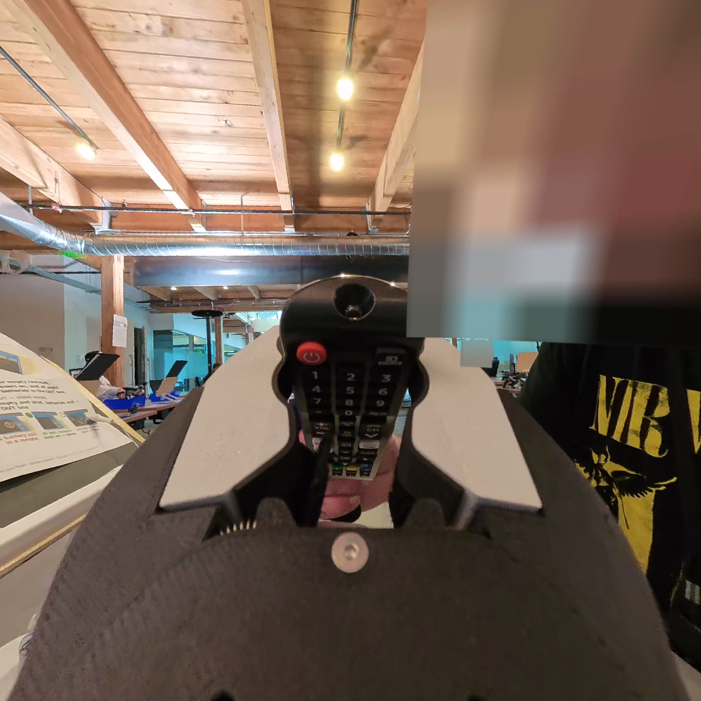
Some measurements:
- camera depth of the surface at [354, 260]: 466.0 cm
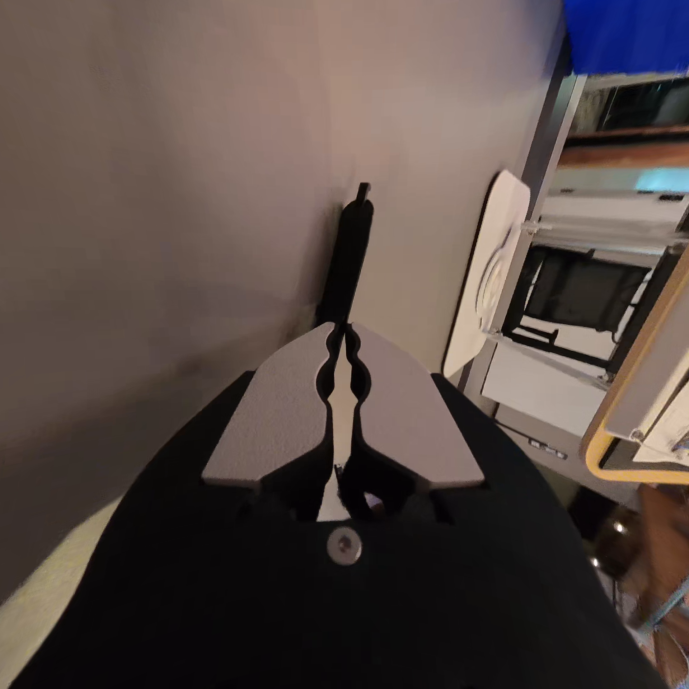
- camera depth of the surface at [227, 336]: 11.7 cm
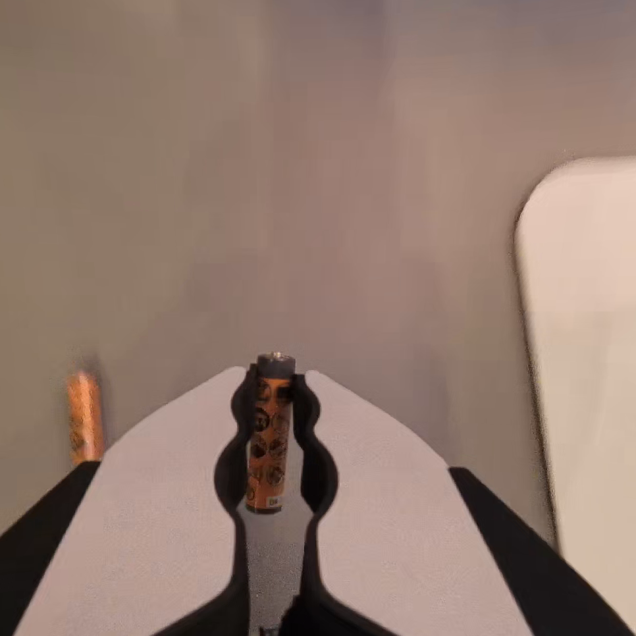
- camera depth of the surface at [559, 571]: 7.3 cm
